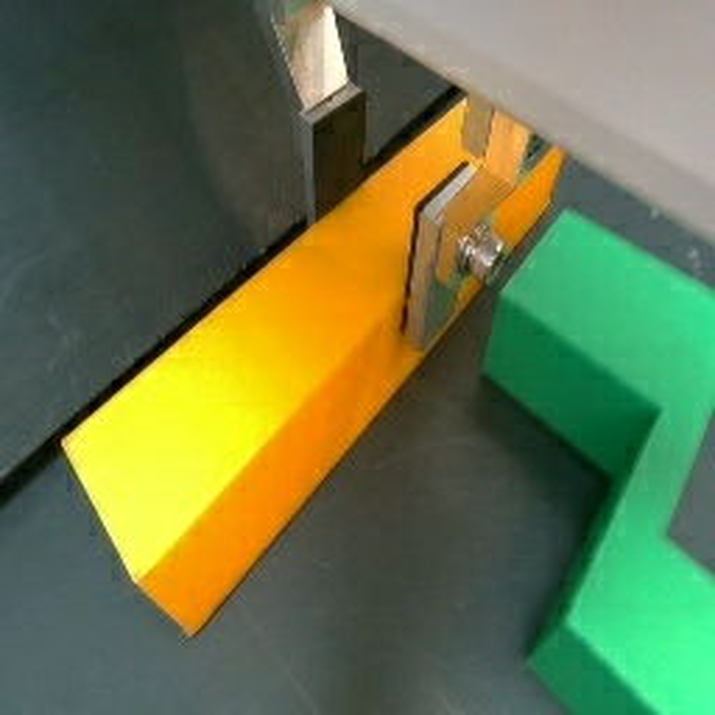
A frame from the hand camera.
(1) Which of the spot at pixel column 155, row 462 and the spot at pixel column 124, row 599 is at the front, depth-wise?
Solution: spot at pixel column 155, row 462
(2) Determine whether the spot at pixel column 74, row 372 is positioned farther from the camera than the spot at pixel column 708, row 411.
Solution: yes
(3) For the log: distance between the spot at pixel column 708, row 411 and the spot at pixel column 74, row 372 in m? Number only.
Solution: 0.190
(4) Camera distance of the spot at pixel column 389, row 356 in m? Number only.
Solution: 0.138
(5) How far away from the viewer does the spot at pixel column 93, row 596 sit in m? Number only.
Solution: 0.126
(6) how far apart the spot at pixel column 389, row 526 and the spot at pixel column 124, row 599
(in m) Number only.
Solution: 0.079
(7) In this picture, how far from the camera is the spot at pixel column 389, row 526 in m? Number only.
Solution: 0.134
(8) Find the real distance, not the image one, between the spot at pixel column 389, row 356 and the spot at pixel column 93, row 596. (in m) Number only.
Solution: 0.103
